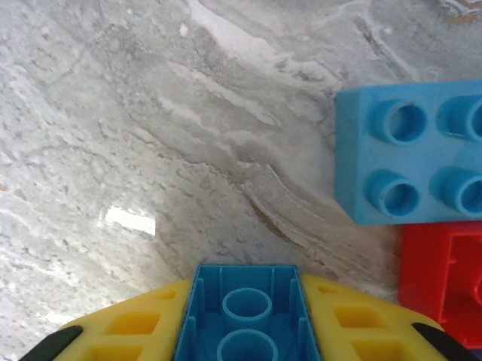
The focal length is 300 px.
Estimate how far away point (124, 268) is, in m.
0.096
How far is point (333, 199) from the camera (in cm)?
8.7
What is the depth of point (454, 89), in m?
0.060
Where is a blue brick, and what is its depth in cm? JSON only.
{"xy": [409, 162], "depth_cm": 6.4}
